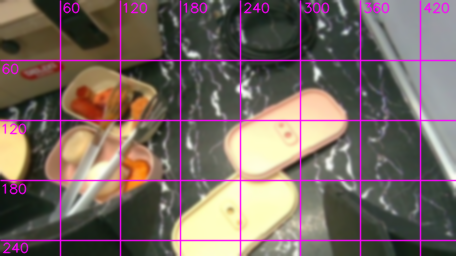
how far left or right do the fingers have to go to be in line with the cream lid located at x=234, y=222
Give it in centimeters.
Left: 1.8 cm.
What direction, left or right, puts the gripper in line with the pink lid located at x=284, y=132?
Right.
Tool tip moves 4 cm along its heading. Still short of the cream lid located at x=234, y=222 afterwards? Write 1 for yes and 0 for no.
1
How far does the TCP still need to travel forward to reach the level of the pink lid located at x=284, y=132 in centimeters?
22.5 cm.
